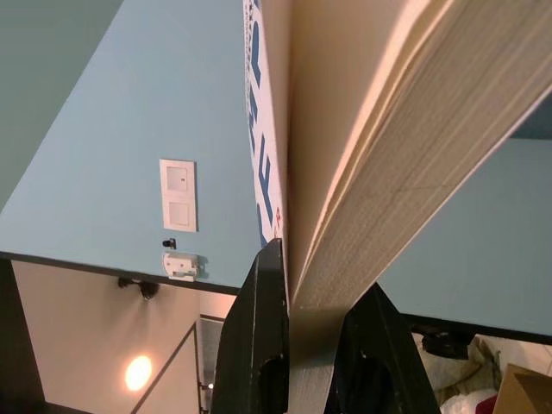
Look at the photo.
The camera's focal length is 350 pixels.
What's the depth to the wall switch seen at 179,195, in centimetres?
75.6 centimetres
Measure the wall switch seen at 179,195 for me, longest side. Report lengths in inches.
6.0 inches
